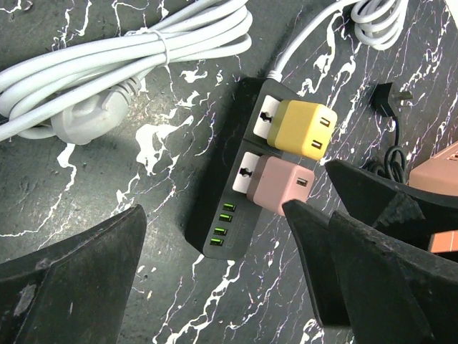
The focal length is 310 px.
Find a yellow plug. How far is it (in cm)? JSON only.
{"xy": [304, 120], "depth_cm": 23.2}
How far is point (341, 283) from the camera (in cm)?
12.9
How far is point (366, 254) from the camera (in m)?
0.10
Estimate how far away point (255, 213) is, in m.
0.28
